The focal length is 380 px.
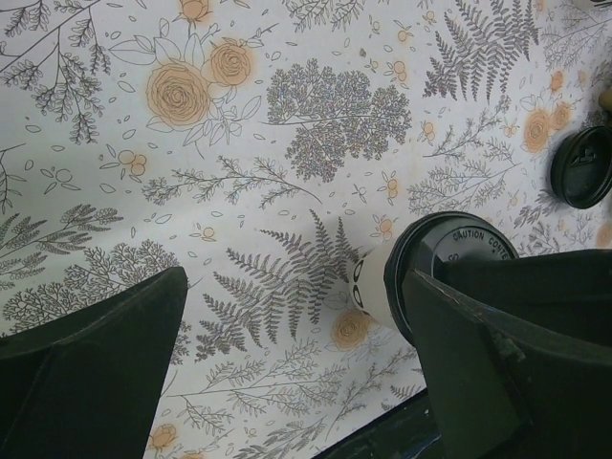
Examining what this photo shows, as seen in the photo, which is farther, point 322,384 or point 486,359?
point 322,384

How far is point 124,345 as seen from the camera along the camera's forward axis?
0.099 meters

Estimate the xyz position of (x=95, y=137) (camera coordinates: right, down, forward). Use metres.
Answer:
(-0.122, -0.058, 0.224)

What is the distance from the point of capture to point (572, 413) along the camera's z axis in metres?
0.060

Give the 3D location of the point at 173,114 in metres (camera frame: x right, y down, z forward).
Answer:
(-0.080, -0.076, 0.240)

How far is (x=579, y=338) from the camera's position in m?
0.171

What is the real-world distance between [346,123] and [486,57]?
16.3cm

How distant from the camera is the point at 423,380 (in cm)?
40.0

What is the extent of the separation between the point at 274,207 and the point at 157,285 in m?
0.168

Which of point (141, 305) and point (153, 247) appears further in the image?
point (153, 247)

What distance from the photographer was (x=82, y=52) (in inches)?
8.38

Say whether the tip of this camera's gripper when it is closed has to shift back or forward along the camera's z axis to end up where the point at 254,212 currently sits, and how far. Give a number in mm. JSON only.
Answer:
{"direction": "forward", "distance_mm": 129}

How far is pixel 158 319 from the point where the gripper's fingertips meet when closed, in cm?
5.3

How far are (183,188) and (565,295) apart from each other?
228mm

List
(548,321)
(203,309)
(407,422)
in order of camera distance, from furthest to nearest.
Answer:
(407,422) > (203,309) > (548,321)

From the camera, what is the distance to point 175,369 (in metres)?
0.277

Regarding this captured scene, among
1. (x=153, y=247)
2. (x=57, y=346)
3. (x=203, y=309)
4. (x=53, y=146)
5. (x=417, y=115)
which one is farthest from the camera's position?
(x=417, y=115)

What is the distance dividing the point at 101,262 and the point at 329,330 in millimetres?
191

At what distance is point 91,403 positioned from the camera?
3.26 inches

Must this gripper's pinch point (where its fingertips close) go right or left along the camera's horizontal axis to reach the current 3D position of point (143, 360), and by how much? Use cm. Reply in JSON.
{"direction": "left", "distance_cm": 4.5}

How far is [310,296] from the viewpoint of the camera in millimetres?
315

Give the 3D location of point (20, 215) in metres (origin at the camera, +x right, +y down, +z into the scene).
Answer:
(-0.162, -0.010, 0.216)

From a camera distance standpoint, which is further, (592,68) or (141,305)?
(592,68)

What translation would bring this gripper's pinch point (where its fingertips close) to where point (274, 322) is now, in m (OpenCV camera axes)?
(-0.018, 0.055, 0.156)

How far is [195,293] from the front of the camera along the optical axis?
0.892 feet

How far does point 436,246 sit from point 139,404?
0.550 ft

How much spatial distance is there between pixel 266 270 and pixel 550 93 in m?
0.356
